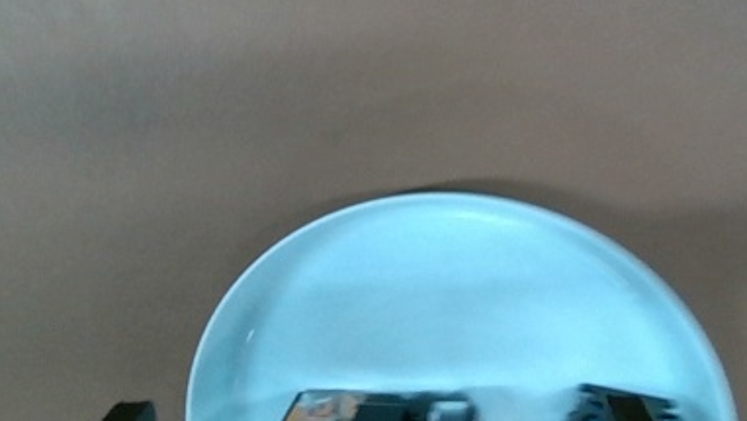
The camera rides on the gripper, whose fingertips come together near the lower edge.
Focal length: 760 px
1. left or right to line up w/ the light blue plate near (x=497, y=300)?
right
